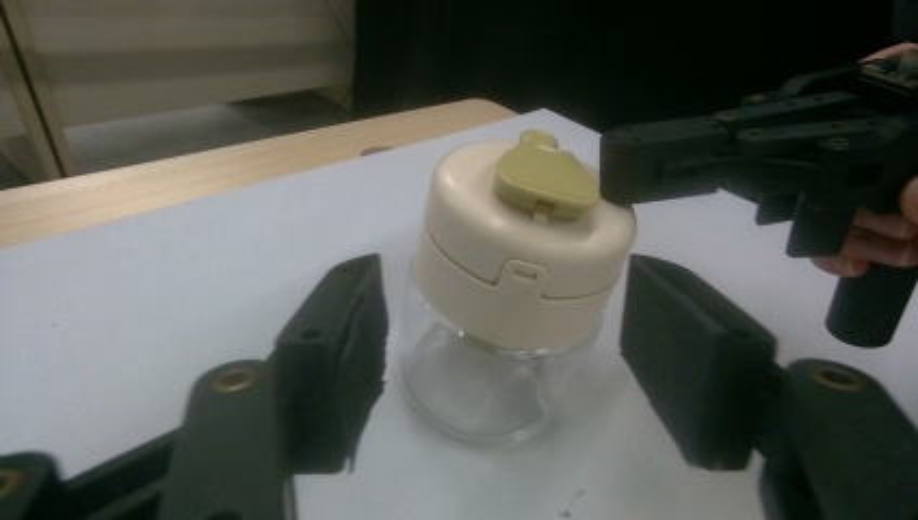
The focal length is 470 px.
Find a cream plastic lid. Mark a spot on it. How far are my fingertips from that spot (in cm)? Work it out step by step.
Where the fingertips would meet: at (499, 291), depth: about 11.4 cm
Cream plastic lid: at (525, 245), depth: about 14.8 cm
Ahead = object depth - fingertip depth = 14.8 - 11.4 = 3.4 cm
Right of the fingertips: about 1.1 cm
Down from the fingertips: about -1.2 cm
Straight-line distance = sqrt(ahead^2 + right^2 + down^2) = sqrt(3.4^2 + 1.1^2 + (-1.2)^2) = 3.8 cm
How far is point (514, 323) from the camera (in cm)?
16.2
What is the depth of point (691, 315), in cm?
7.6
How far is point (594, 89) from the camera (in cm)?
82.1
